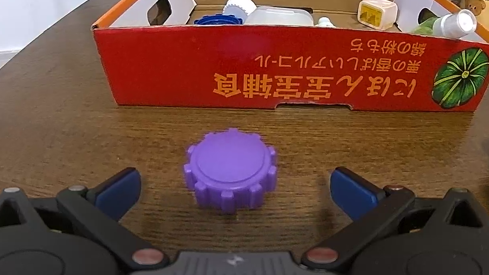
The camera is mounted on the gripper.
the purple ridged lid breadth (mm): 52
the red cardboard box observed depth (mm): 206
range to the purple ridged lid (mm): 156
